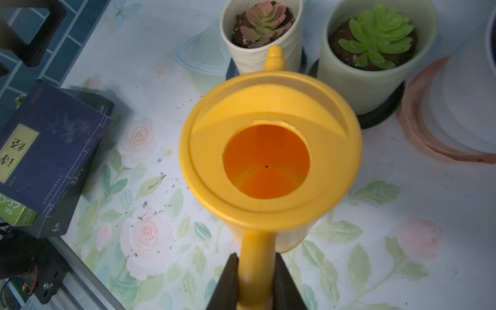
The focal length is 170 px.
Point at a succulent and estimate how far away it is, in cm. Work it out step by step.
Position in the image: (381, 28)
Endpoints: (354, 19), (396, 53)
Apparent span = sqrt((396 - 354)^2 + (53 - 19)^2) = 54 px
Real span ≈ 5.9 cm
Distance from the camera = focal length * real span / apparent span = 170 * 5.9 / 54 = 18.6 cm
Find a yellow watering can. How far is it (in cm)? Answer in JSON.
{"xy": [235, 142], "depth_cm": 9.4}
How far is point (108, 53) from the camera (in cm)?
43.9
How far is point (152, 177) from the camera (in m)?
0.33
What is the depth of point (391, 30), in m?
0.18
